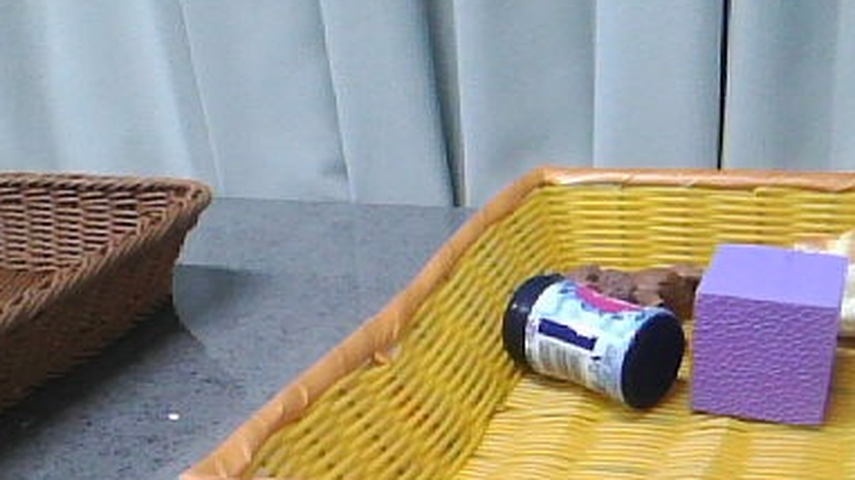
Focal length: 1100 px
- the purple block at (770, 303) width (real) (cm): 5.9
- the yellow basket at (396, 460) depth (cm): 44.4
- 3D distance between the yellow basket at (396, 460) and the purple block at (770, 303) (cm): 17.2
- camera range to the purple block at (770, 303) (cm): 47.0
